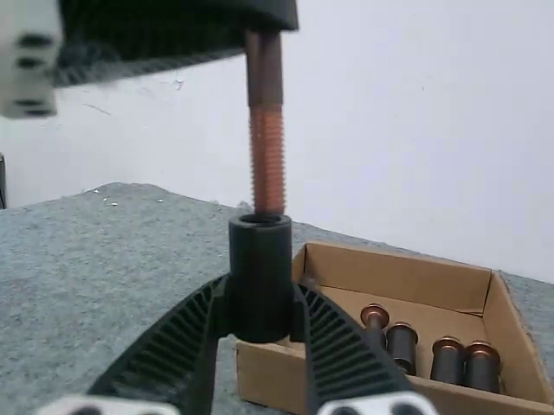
Please determine how far apart the cardboard box at (407, 271) and the black sleeve at (259, 268) are. I need it in m.
0.265

If I'm looking through this camera, how far away is the black sleeve at (259, 268) (m)?
0.108

Is the spot at (386, 197) less than 0.2 metres from the camera?
no

How far is the spot at (189, 399) from me, looking through this camera (m)?
0.077

What's the distance between the spot at (151, 166) and the copper bolt at (265, 130) (m)?
0.563

